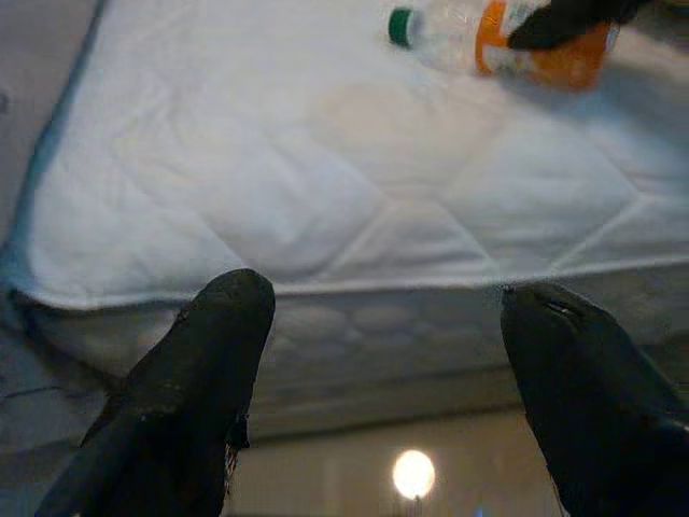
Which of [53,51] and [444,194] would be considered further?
[53,51]

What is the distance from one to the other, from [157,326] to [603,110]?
42.6 centimetres

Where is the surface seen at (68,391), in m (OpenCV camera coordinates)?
(-0.276, 0.132, 0.442)

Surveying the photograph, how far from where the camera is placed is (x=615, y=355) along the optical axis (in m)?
0.068

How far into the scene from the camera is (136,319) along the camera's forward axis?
1.283ft

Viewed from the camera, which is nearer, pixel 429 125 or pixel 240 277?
pixel 240 277

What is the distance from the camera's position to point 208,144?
393 millimetres

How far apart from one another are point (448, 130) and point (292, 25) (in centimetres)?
21.9

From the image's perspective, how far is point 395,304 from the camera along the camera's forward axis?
1.372 feet

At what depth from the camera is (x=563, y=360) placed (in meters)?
0.076

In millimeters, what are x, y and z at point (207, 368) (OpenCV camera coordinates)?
(-21, 16, 66)

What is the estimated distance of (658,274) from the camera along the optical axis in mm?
410

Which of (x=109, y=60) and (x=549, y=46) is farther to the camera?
(x=109, y=60)

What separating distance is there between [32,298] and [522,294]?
1.301ft

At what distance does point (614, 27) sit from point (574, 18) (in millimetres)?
30

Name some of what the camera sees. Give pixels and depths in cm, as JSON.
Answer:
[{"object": "bottle", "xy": [495, 37], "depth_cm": 35.7}]

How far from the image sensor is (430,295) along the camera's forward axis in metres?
0.407

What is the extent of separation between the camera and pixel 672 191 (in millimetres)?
361
